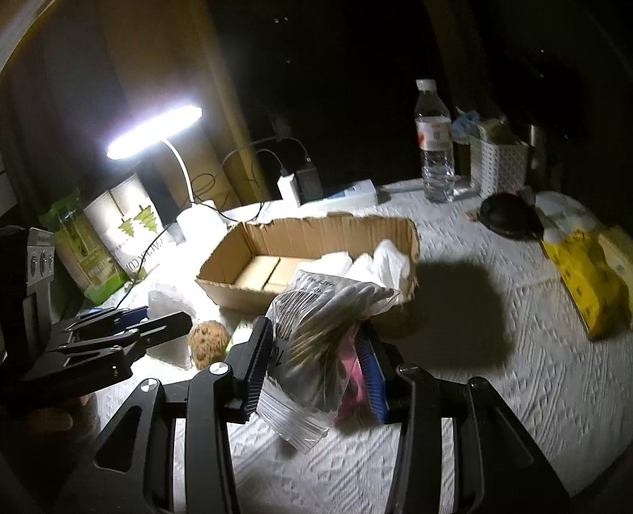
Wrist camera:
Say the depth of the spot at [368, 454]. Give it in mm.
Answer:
149
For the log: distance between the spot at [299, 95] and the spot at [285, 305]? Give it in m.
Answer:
0.658
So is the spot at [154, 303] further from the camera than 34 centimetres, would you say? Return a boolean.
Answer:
false
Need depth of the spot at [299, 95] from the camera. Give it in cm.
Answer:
57.2
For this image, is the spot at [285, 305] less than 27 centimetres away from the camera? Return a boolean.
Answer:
true
